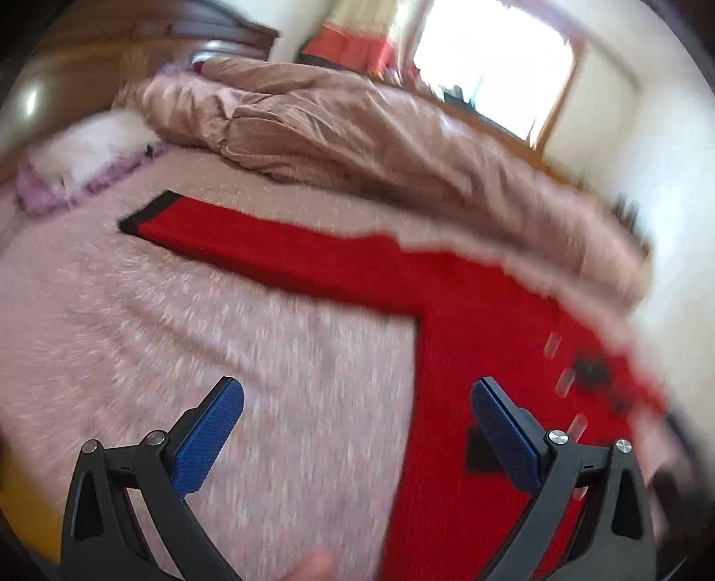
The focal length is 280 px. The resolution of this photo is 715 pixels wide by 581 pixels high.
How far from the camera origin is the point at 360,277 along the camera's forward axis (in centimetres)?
30.1

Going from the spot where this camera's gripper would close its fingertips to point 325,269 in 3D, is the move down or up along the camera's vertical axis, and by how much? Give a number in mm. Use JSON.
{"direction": "up", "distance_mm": 68}

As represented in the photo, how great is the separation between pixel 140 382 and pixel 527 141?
3054mm

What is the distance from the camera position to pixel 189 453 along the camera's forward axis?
2.39 inches

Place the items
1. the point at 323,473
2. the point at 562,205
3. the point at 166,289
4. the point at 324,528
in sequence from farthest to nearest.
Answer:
the point at 562,205 > the point at 166,289 > the point at 323,473 > the point at 324,528

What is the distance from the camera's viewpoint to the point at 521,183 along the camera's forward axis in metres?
0.458

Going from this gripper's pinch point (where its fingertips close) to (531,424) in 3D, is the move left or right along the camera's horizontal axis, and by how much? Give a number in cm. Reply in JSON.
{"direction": "right", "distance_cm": 5.6}

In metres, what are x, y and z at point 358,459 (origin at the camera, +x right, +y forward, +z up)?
(0.000, 0.170, -0.111)

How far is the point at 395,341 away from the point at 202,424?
208 millimetres

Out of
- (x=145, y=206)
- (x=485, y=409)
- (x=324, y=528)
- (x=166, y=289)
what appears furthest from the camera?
(x=145, y=206)

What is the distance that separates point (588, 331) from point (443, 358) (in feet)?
1.390

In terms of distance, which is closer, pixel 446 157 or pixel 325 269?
pixel 325 269

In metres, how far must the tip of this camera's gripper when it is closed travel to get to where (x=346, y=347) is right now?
0.108

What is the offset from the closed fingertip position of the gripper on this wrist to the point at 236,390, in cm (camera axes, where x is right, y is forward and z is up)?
(-5.0, -2.9, -0.3)

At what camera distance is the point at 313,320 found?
24.9cm

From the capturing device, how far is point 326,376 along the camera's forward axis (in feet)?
0.692

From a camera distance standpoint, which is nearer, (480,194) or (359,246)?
(359,246)

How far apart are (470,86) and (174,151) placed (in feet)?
8.581

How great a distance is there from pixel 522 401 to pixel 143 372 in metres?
0.350

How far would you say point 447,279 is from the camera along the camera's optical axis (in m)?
0.360

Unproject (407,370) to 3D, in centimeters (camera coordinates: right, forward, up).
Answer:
(4.5, 24.1, -6.3)

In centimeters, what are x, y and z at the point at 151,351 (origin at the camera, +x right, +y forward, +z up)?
(-16.1, 16.8, -3.9)

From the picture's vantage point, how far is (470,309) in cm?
32.8

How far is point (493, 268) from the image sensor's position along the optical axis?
0.433m

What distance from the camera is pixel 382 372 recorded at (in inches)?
9.11

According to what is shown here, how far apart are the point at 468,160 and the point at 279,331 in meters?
0.447
